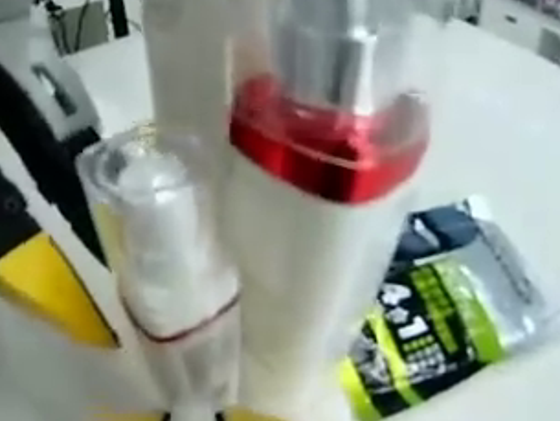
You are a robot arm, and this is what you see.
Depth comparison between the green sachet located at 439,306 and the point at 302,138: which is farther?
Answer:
the green sachet located at 439,306
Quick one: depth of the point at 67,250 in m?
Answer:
0.206 m
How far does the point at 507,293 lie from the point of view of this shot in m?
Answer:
0.200 m
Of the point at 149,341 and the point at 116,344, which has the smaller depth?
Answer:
the point at 149,341
